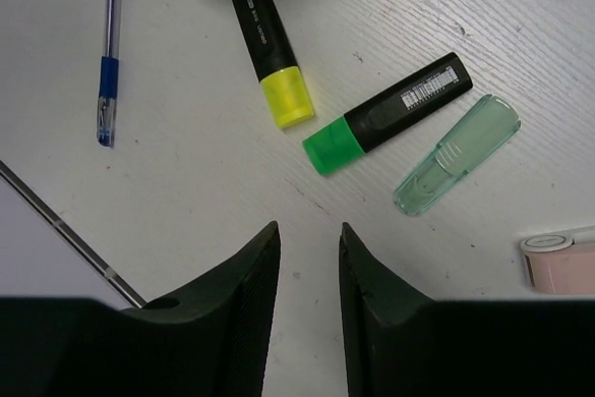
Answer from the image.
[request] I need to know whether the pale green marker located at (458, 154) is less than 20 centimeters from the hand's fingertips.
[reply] yep
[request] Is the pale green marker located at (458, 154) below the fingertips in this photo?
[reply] nope
